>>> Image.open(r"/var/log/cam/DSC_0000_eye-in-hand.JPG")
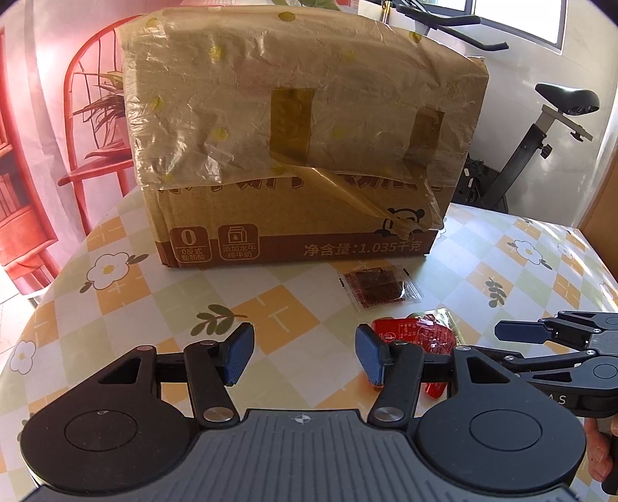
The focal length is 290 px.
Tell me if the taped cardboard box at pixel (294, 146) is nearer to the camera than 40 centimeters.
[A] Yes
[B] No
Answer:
[A] Yes
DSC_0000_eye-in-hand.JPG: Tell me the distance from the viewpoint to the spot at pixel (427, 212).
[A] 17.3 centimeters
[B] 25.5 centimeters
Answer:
[B] 25.5 centimeters
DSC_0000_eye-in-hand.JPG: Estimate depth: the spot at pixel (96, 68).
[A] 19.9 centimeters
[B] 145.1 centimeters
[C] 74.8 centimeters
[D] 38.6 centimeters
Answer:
[D] 38.6 centimeters
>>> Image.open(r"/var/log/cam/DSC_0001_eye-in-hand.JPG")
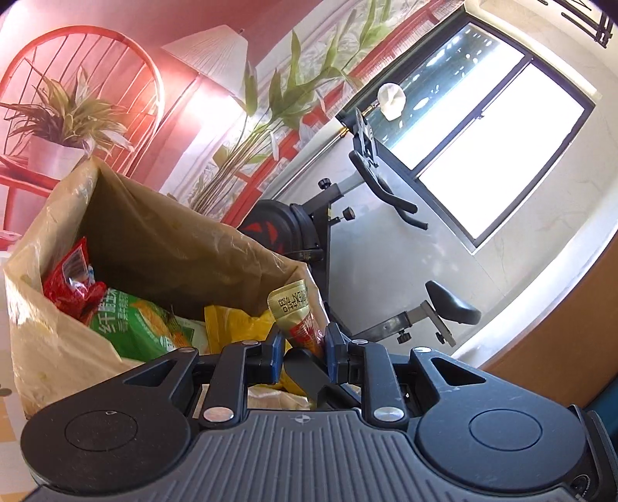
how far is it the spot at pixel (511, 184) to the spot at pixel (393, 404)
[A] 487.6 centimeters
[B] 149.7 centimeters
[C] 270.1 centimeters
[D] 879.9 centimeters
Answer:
[B] 149.7 centimeters
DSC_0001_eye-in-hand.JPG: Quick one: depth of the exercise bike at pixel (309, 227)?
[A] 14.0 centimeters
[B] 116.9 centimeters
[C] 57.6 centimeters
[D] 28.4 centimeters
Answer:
[B] 116.9 centimeters
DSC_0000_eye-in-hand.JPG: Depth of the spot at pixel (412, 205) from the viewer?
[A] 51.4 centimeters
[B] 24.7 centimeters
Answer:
[B] 24.7 centimeters
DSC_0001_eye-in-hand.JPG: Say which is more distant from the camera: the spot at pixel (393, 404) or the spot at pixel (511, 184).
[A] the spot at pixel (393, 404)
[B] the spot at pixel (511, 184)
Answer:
[B] the spot at pixel (511, 184)
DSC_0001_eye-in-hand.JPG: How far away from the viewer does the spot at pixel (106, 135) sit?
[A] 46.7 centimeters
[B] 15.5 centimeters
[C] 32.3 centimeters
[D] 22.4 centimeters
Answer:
[A] 46.7 centimeters
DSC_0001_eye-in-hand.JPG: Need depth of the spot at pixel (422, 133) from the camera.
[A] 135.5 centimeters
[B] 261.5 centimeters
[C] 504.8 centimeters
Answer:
[A] 135.5 centimeters
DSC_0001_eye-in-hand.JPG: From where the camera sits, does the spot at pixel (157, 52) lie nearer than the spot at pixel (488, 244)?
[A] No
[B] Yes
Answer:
[B] Yes
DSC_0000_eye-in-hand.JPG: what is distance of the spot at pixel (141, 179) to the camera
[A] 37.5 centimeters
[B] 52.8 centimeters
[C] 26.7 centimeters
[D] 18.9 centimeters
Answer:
[D] 18.9 centimeters
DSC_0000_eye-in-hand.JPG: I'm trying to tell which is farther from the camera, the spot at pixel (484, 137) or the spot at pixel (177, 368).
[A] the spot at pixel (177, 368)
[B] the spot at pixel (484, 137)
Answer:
[B] the spot at pixel (484, 137)
